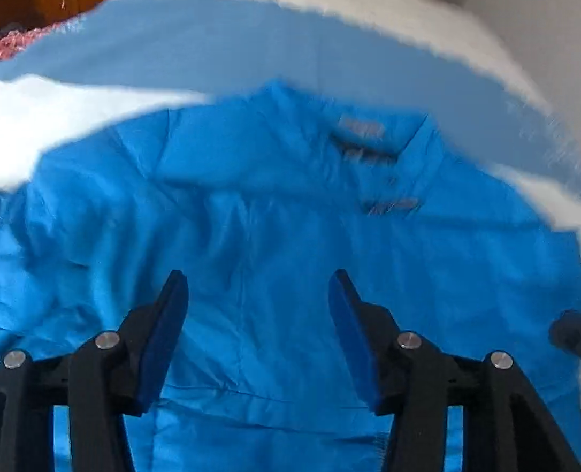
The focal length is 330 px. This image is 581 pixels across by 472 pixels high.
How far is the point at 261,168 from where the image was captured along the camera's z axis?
0.219 meters

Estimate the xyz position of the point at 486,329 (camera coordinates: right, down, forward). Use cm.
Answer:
(14.2, 7.1, 20.1)

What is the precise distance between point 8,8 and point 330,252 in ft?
9.318

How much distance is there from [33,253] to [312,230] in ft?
0.566

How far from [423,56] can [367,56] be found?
139 millimetres

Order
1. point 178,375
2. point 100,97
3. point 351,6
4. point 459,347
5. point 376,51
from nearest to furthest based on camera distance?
point 178,375 < point 459,347 < point 100,97 < point 376,51 < point 351,6

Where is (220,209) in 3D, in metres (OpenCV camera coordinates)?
(-0.042, -0.016, 0.196)

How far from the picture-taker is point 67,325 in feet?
0.454

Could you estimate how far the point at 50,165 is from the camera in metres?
0.168

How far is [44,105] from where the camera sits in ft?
0.743

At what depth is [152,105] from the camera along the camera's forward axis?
0.830ft

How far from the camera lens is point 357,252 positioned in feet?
0.695

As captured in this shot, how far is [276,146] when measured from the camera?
234mm

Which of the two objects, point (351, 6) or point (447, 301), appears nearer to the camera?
point (447, 301)

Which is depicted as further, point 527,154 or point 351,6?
point 351,6

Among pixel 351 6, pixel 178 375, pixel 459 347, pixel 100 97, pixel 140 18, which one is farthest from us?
pixel 351 6

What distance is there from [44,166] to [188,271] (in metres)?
0.123

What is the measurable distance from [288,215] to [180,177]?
73 mm

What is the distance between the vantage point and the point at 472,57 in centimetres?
53.5

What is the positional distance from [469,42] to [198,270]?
809 mm

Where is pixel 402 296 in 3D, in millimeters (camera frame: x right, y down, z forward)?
(74, 41, 207)

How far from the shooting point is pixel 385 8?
55.7 centimetres
